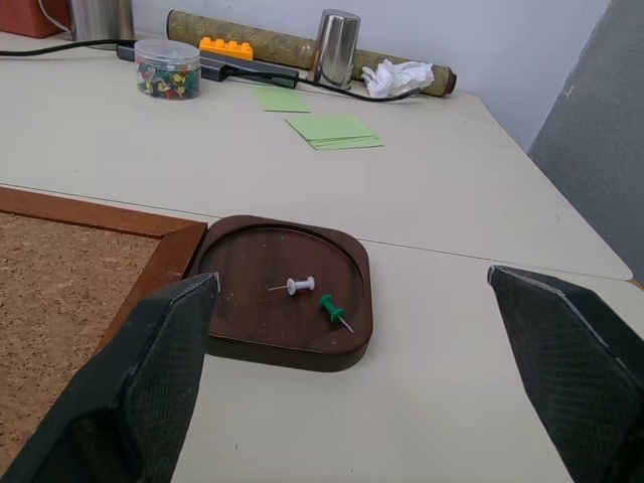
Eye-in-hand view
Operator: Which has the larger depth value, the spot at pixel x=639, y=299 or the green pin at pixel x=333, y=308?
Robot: The spot at pixel x=639, y=299
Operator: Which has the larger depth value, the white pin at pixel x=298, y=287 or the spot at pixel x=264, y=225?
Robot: The spot at pixel x=264, y=225
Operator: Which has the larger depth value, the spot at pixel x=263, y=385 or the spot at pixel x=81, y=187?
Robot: The spot at pixel x=81, y=187
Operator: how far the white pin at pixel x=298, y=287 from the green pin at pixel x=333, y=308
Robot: 2.1 cm
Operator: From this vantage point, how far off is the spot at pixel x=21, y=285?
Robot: 16.5 cm
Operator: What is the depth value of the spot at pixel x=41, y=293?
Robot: 16.4 cm
